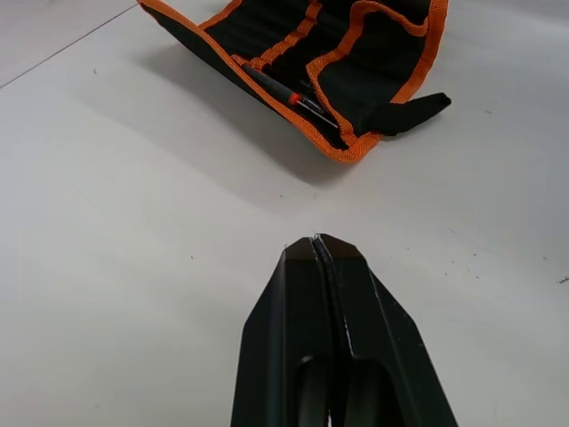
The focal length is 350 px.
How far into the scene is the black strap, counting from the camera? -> The black strap sits about 0.214 m away.
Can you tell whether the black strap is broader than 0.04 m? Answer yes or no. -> no
